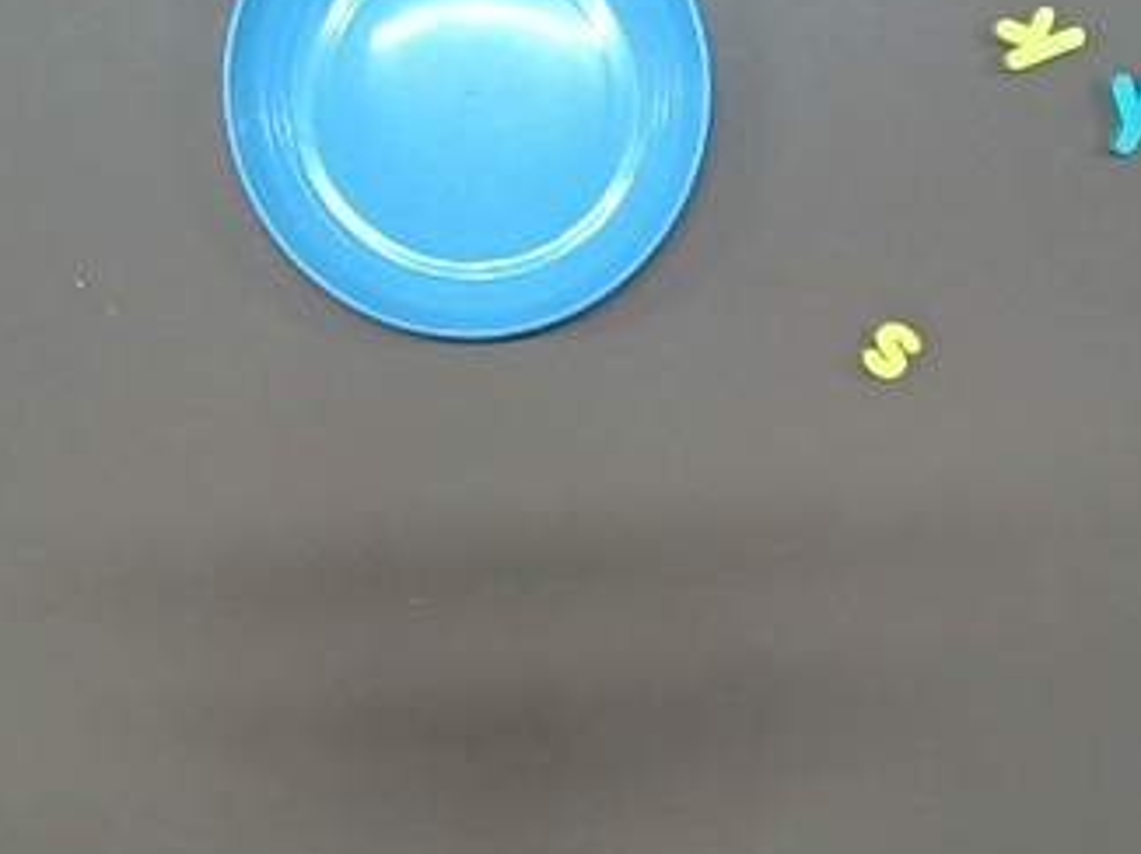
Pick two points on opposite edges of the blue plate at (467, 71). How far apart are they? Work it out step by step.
True size ≈ 19.6 cm
Edge pixels: (225, 89), (708, 89)
Size in the image = 708 − 225 = 483 px
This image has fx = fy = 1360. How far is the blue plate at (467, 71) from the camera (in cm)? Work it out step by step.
Distance = focal length × true size / size in the image = 1360 × 19.6 / 483 = 55.2 cm
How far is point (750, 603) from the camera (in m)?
0.618
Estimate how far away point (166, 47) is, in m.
0.567
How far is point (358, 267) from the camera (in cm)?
57.3
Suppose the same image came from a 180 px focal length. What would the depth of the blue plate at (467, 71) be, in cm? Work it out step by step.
Distance = focal length × true size / size in the image = 180 × 19.6 / 483 = 7.3 cm
